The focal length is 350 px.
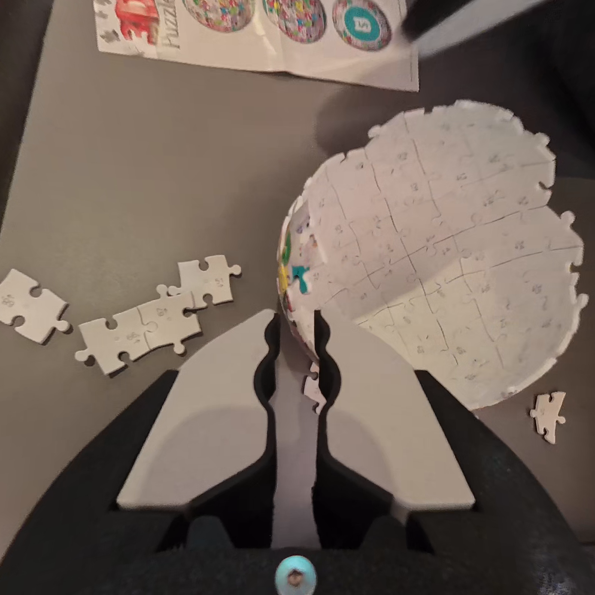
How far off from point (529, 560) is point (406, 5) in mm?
352

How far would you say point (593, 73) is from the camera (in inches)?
10.94

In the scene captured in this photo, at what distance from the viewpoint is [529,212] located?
16.5cm

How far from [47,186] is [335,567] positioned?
218 mm

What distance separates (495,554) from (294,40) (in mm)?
290

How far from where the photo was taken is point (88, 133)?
20.1 cm

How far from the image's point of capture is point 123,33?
219mm

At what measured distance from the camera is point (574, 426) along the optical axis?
26.1cm

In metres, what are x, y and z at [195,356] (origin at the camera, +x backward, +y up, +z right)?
(-0.099, -0.018, -0.030)

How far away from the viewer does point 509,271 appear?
7.00 inches

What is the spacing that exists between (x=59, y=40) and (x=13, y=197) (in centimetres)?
9.1

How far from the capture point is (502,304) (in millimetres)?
177

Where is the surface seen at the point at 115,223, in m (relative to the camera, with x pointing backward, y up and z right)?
(-0.195, 0.037, -0.099)

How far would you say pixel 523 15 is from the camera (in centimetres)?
32.6

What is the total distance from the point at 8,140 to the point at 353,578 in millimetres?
242

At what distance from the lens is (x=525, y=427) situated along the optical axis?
247 millimetres

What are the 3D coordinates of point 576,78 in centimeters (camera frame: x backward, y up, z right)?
(-29.3, 16.5, 21.8)
